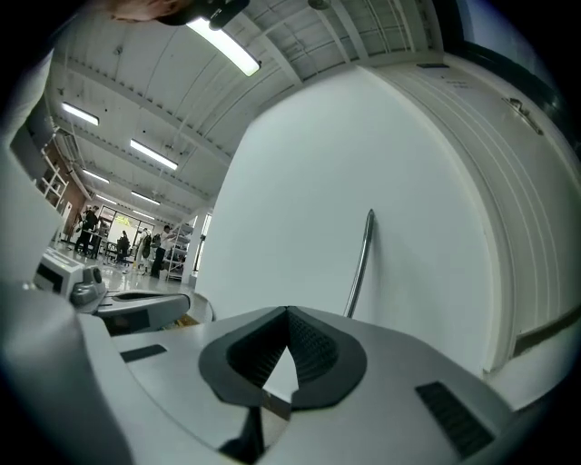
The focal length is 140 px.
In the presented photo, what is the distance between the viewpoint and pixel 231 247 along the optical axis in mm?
716

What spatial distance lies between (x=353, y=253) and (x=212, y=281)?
0.765 meters

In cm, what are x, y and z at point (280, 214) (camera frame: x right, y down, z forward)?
(-4.0, -8.7, 58.8)

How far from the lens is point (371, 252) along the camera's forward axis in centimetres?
34.2

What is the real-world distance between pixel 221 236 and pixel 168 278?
4139mm

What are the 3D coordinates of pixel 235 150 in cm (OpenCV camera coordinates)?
(-120.0, -186.1, 261.7)

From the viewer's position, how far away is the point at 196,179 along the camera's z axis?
3461mm

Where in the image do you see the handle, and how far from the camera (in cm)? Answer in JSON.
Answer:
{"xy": [360, 264], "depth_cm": 28.9}

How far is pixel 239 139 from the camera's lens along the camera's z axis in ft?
7.755

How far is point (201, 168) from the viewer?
3072mm

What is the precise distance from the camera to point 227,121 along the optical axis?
1970 millimetres

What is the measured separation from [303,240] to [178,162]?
13.734 feet

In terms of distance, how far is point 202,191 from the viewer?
13.166 ft

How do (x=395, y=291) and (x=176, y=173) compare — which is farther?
(x=176, y=173)

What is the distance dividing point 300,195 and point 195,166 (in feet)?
12.714

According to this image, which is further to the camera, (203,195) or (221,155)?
(203,195)

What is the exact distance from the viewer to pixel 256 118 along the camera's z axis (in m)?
1.535

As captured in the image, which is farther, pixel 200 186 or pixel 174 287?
pixel 200 186
